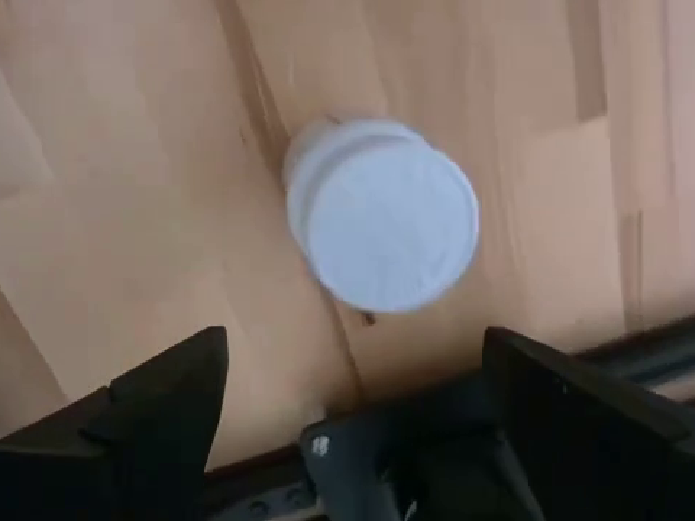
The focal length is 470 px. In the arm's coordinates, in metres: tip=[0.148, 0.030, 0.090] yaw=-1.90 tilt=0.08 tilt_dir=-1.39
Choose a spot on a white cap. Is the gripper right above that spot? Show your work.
White cap: at (375, 165)
Going straight down, the gripper lands at: (324, 234)
Gap right in the picture ≈ 0.001 m
Gap up in the picture ≈ 0.040 m
Picture right, in the arm's axes = (cos(yaw), sin(yaw)) = (cos(-1.90), sin(-1.90)) = (-0.323, -0.946)
Picture up, in the arm's axes = (-sin(yaw), cos(yaw)) = (0.946, -0.323)
Move = gap right × picture right + gap up × picture up = 0.001 × (-0.323, -0.946) + 0.040 × (0.946, -0.323) = (0.038, -0.014) m
Goal = tip + move = (0.148, 0.030) + (0.038, -0.014) = (0.186, 0.016) m
Length of the move = √(0.038² + (-0.014)²) = 0.040 m
Lined up (within 0.02 m)? 0.040 ≥ 0.02, so no
